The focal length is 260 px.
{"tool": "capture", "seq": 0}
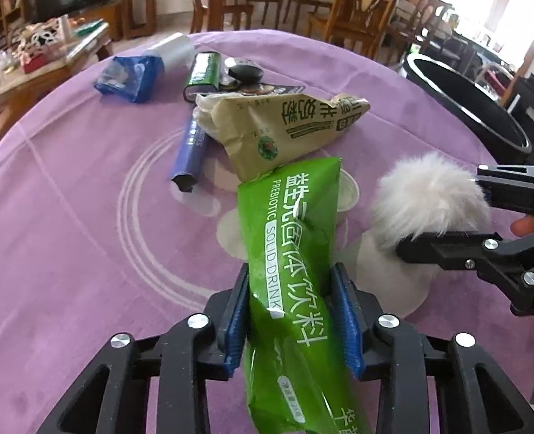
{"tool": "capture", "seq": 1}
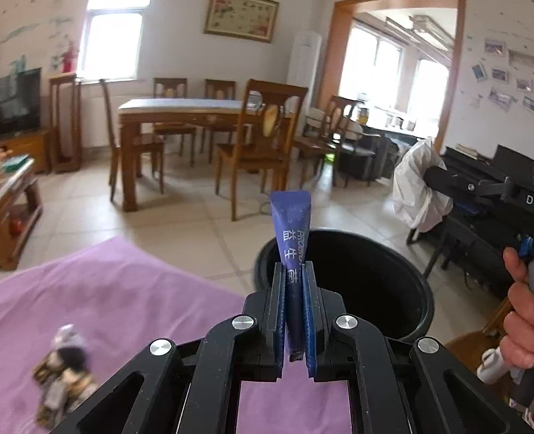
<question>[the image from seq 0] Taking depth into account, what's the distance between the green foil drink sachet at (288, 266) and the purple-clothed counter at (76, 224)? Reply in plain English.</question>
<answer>A string stretched from the green foil drink sachet at (288, 266) to the purple-clothed counter at (76, 224) would measure 0.141 m.</answer>
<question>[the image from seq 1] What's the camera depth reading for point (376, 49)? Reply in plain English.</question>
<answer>Seen from the camera, point (376, 49) lies at a depth of 3.540 m.</answer>
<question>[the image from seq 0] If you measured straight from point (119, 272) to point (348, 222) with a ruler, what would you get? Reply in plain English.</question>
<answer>The actual distance between point (119, 272) and point (348, 222) is close to 0.140 m.</answer>
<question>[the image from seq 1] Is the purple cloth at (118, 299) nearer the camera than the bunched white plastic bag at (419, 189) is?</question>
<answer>nope</answer>
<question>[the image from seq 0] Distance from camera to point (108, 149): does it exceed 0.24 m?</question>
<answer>nope</answer>
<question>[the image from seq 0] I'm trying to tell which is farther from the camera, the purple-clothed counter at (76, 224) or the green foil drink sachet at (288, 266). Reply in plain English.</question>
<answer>Comparing the purple-clothed counter at (76, 224) with the green foil drink sachet at (288, 266), the object at greater depth is the purple-clothed counter.</answer>
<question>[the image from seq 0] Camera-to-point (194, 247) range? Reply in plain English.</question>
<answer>From the look of it, point (194, 247) is 0.139 m from the camera.</answer>
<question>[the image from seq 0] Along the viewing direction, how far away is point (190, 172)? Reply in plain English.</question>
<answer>The estimated depth of point (190, 172) from the camera is 0.150 m.</answer>
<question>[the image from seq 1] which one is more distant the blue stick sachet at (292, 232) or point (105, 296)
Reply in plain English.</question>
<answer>When the blue stick sachet at (292, 232) and point (105, 296) are compared by camera distance, the farther is point (105, 296).</answer>
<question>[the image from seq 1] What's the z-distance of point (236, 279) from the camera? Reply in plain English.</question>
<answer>The distance from the camera to point (236, 279) is 1.426 m.</answer>
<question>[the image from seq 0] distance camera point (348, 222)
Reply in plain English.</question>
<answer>Looking through the camera, point (348, 222) is about 0.159 m away.</answer>
